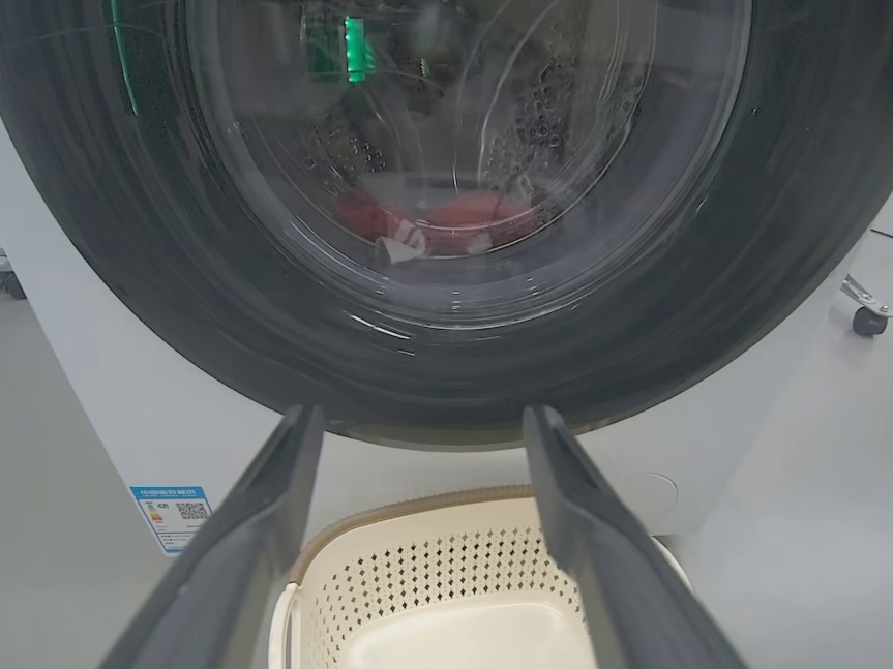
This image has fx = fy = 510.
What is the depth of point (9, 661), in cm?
43.0
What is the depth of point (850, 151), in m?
0.256
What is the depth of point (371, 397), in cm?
34.1
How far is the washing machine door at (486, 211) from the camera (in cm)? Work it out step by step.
Real span ≈ 44.6 cm
Edge pixels: (51, 211), (879, 211)
Span in pixels = 879 − 51 = 828 px
Depth = focal length × real span ÷ span in pixels = 510 × 44.6 ÷ 828 = 27.5 cm
